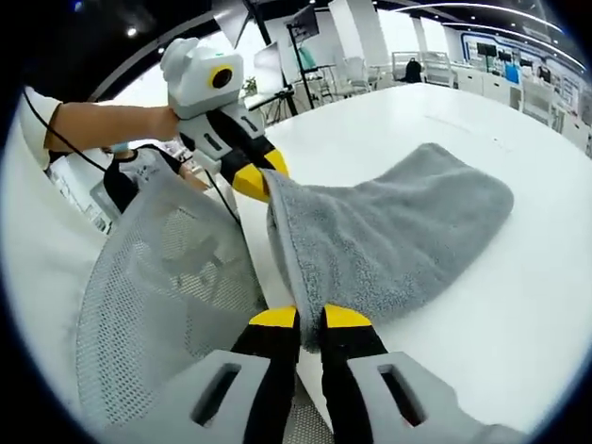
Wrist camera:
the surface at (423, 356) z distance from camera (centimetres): 12.2
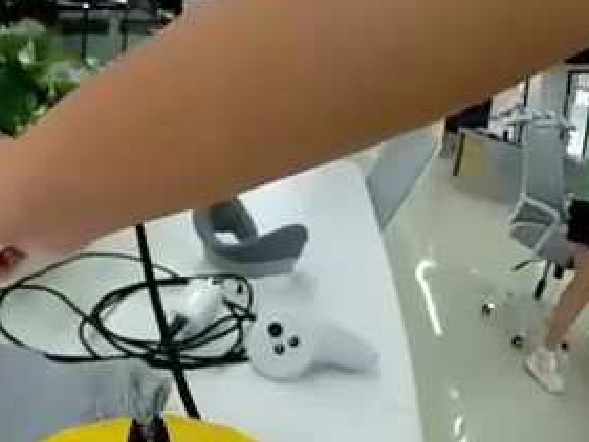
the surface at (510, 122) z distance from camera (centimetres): 604.3
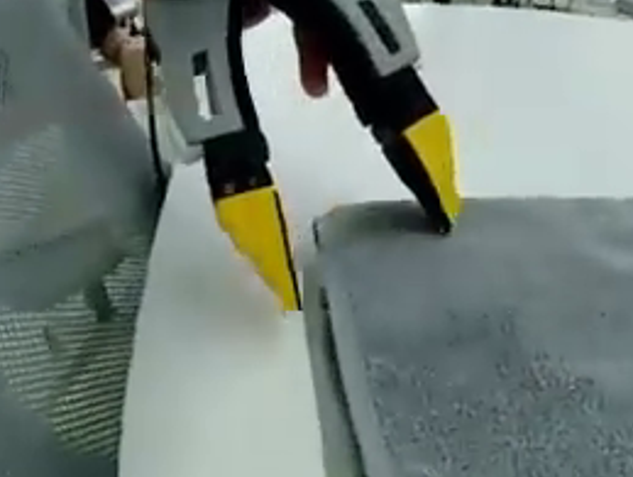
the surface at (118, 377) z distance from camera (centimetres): 20.0
